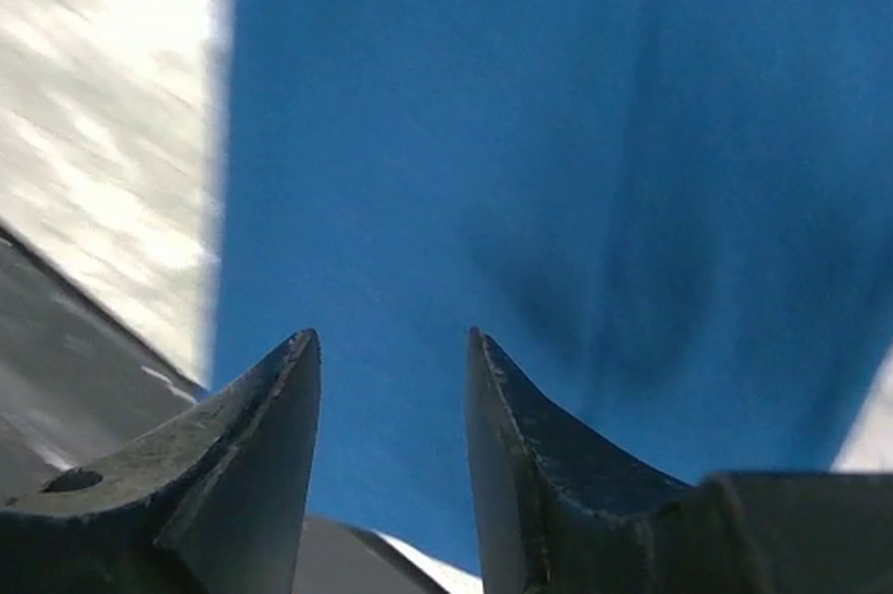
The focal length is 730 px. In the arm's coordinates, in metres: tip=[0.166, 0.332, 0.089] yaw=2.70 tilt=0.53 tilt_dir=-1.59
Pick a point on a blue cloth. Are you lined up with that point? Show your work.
Blue cloth: pixel (621, 95)
Where the gripper would land: (456, 233)
Gap right in the picture ~ 0.043 m
Gap up in the picture ~ 0.041 m
Picture right, in the arm's axes = (cos(yaw), sin(yaw)) = (cos(2.70), sin(2.70)) = (-0.904, 0.427)
Picture up, in the arm's axes = (-sin(yaw), cos(yaw)) = (-0.427, -0.904)
Move = gap right * picture right + gap up * picture up = 0.043 * (-0.904, 0.427) + 0.041 * (-0.427, -0.904) = (-0.056, -0.019) m
Target = tip + move = (0.166, 0.332) + (-0.056, -0.019) = (0.110, 0.313) m
Distance to move = sqrt((-0.056)**2 + (-0.019)**2) = 0.059 m
Lined up (within 0.02 m)? 0.059 >= 0.02, so no
